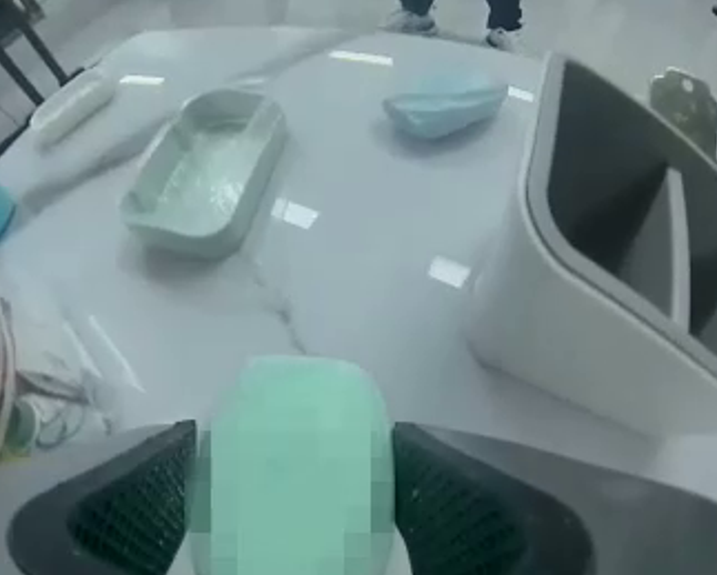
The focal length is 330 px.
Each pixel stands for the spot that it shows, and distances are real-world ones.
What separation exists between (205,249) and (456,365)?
142 millimetres

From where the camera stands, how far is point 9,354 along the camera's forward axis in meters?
0.08

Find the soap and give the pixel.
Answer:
(289, 493)

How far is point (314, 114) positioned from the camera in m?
0.23

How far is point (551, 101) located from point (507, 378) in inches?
4.47

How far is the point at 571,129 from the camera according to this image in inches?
4.51

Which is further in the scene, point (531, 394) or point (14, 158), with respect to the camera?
point (14, 158)

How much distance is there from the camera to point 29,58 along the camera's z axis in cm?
172.0

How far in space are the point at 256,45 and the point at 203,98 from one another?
144mm

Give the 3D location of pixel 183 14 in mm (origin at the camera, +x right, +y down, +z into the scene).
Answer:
(-1026, -1716, 1524)

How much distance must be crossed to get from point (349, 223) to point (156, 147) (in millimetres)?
138

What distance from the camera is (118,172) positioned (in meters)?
0.22

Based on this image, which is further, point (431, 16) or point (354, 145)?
point (431, 16)

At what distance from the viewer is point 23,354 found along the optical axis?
0.09m

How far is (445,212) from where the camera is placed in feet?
0.61

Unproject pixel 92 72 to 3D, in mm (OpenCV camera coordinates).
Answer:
(-313, -263, 279)

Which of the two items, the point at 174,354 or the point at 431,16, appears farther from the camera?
the point at 431,16

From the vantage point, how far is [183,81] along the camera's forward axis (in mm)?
276
